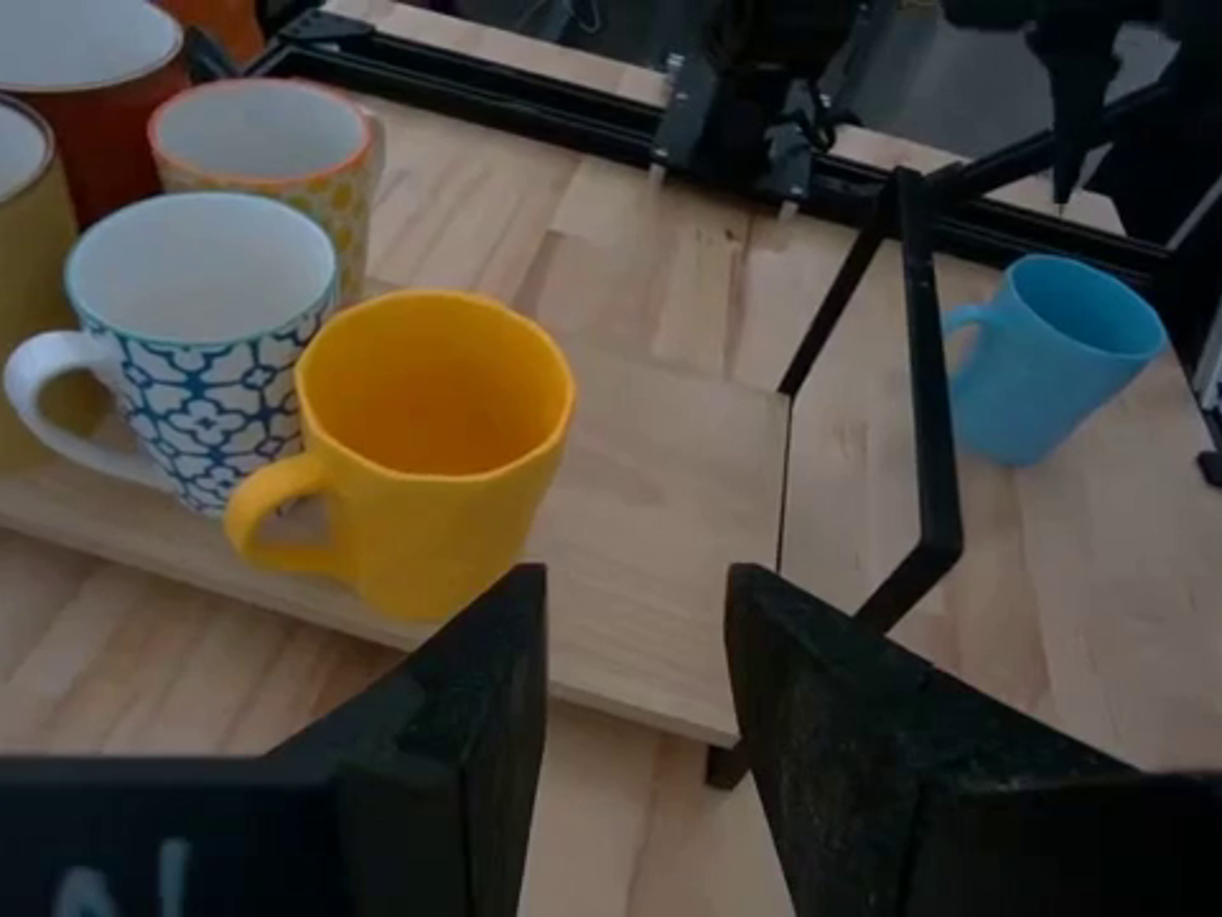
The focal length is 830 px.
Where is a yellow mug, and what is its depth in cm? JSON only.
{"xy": [436, 385], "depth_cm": 30.2}
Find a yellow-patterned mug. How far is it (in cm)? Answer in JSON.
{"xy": [273, 138], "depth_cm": 33.1}
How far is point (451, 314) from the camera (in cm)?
29.3
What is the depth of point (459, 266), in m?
0.543
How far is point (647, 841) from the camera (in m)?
0.323
